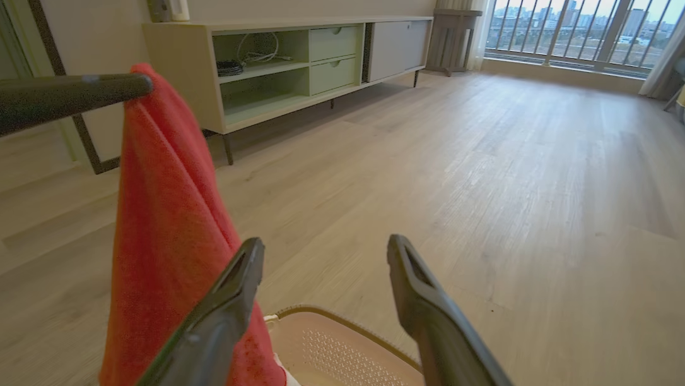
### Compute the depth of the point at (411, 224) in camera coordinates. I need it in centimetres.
100.1 cm

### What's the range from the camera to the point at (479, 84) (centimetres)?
287.0 cm

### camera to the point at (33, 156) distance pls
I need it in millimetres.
1368 mm

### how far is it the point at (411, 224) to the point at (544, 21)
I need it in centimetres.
346.1 cm

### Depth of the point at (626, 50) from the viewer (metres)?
3.072 m

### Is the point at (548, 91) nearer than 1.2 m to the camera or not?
nope

